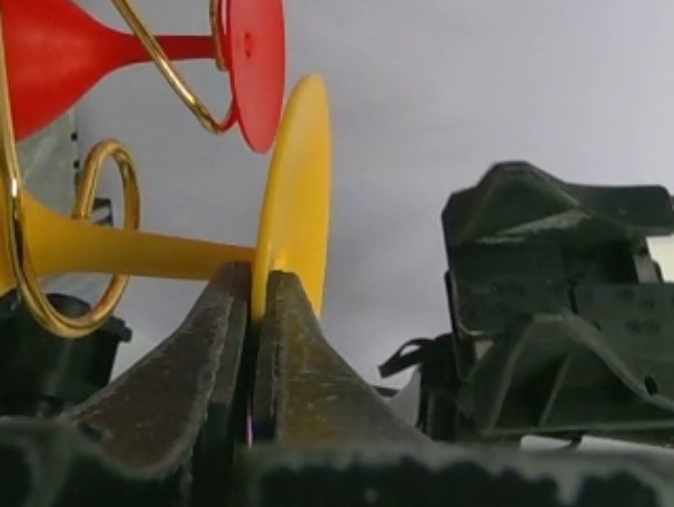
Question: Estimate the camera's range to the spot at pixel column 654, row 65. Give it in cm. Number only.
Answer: 76.2

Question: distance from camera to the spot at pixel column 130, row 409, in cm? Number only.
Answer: 8.3

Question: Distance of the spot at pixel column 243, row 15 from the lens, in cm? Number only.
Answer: 26.0

